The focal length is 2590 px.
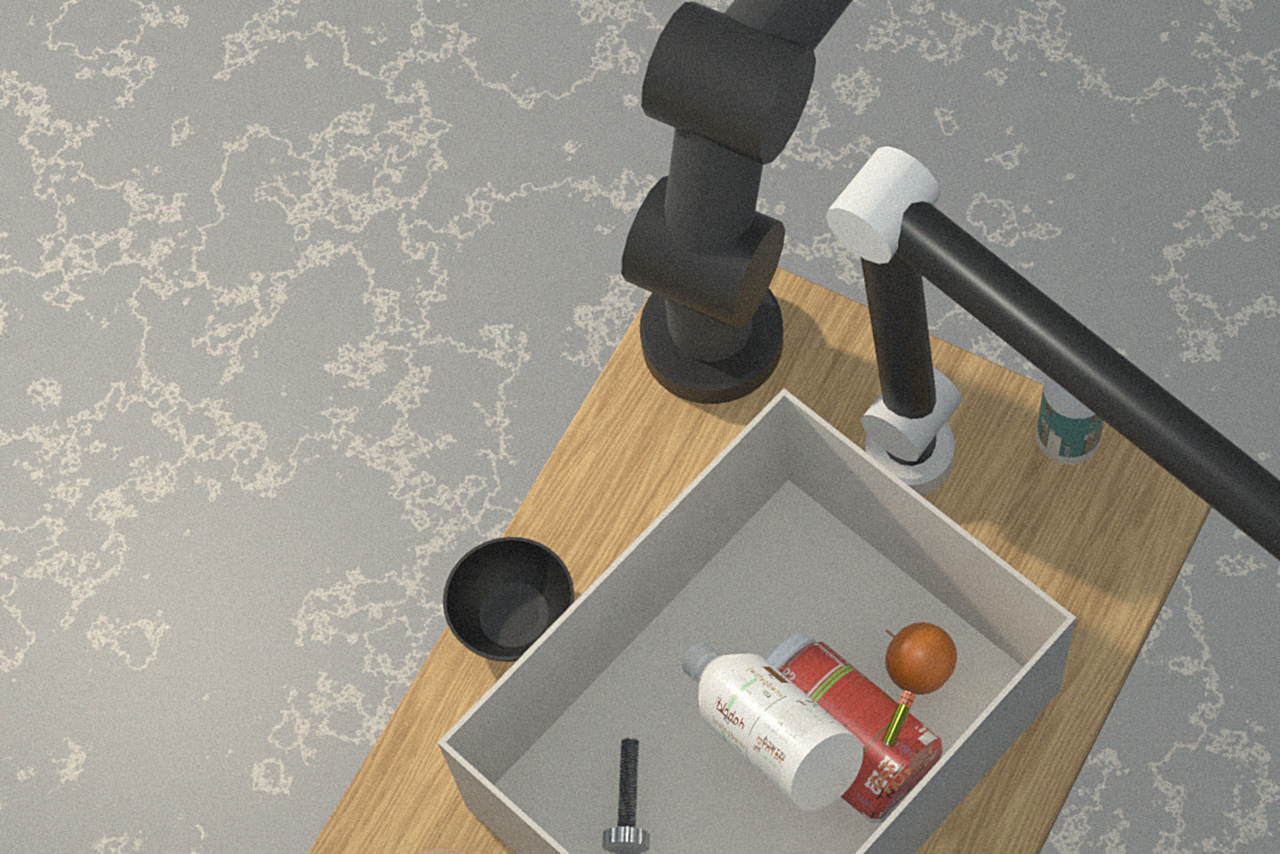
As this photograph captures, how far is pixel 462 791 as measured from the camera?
82.05 inches

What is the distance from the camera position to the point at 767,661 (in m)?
2.082

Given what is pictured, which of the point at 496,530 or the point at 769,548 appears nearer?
the point at 769,548

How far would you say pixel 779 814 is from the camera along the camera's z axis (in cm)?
211.3

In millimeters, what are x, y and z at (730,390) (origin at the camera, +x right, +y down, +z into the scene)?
(79, -32, 2255)

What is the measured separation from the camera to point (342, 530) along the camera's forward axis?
3036 millimetres

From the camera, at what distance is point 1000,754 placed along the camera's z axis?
2.113 metres

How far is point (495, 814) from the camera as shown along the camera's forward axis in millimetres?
2042

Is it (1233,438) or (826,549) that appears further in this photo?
(1233,438)

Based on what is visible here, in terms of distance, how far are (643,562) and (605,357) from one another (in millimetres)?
1047

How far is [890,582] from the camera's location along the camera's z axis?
219.2 centimetres

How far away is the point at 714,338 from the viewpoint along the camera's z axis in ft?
7.285

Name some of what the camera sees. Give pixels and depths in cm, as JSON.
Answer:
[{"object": "bolt", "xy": [627, 805], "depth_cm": 210.0}, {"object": "battery", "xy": [898, 718], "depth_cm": 203.4}]

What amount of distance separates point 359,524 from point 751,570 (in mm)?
933

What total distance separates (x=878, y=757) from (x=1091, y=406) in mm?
362

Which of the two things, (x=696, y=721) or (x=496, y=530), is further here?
(x=496, y=530)

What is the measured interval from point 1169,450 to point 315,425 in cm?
148.5

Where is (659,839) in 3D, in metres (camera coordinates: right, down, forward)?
(0.016, 0.337, 2.111)
